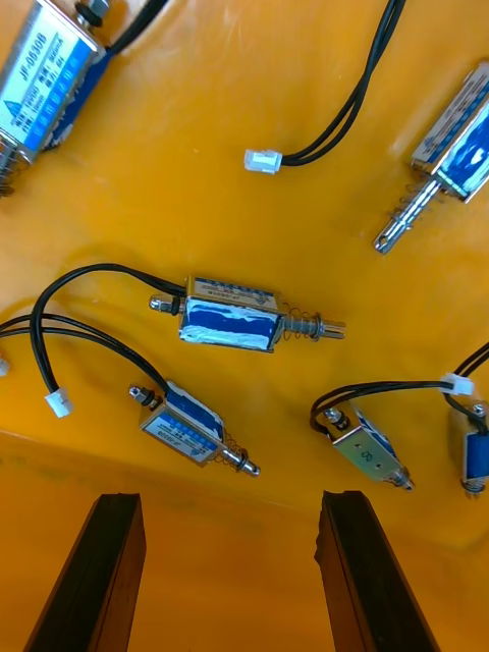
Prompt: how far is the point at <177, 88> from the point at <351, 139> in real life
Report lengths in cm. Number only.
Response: 4.7

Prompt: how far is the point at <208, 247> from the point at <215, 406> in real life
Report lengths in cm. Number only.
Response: 6.3

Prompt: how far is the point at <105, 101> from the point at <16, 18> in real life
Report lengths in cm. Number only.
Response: 2.3

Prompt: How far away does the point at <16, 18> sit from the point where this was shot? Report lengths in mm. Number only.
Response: 88

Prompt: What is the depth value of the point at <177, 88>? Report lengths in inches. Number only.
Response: 3.9

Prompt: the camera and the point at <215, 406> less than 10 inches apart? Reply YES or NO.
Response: YES

